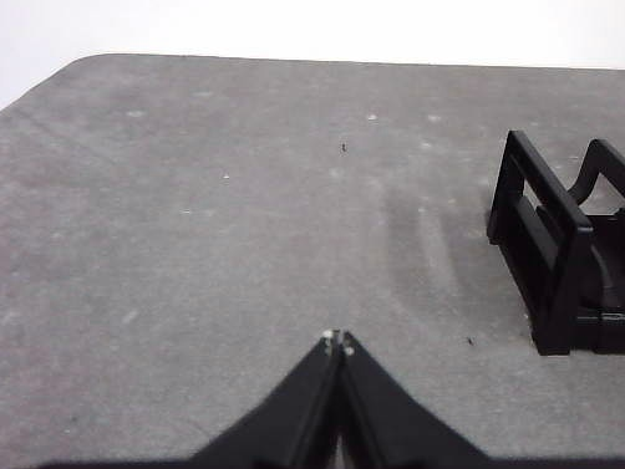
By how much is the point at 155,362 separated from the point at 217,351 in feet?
0.101

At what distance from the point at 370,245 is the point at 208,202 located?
0.426 feet

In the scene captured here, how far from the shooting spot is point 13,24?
739 millimetres

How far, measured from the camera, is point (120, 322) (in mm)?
315

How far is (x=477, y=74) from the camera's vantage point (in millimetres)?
709

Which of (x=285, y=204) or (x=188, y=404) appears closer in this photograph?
(x=188, y=404)

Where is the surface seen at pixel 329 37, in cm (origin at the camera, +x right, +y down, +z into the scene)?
(2.2, -25.3, 73.0)

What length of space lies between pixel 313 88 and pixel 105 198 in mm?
306

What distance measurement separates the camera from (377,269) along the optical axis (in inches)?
14.16

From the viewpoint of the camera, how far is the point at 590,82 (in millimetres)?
686

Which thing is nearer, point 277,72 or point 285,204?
point 285,204

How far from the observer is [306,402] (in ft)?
0.311

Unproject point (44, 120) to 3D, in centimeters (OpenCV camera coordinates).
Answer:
(-25.6, -11.0, 55.8)

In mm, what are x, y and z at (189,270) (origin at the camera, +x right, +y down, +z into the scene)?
(-76, 23, 356)

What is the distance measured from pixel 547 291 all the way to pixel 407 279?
86 millimetres

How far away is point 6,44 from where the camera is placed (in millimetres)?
752

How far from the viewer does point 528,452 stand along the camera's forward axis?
0.247 m

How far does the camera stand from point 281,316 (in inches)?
12.63

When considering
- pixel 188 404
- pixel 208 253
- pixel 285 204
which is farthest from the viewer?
pixel 285 204

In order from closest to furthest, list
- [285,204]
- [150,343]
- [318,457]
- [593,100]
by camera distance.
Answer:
[318,457] → [150,343] → [285,204] → [593,100]

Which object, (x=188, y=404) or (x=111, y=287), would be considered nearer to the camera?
(x=188, y=404)

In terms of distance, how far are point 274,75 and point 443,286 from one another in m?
0.432

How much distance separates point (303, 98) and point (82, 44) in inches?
12.87
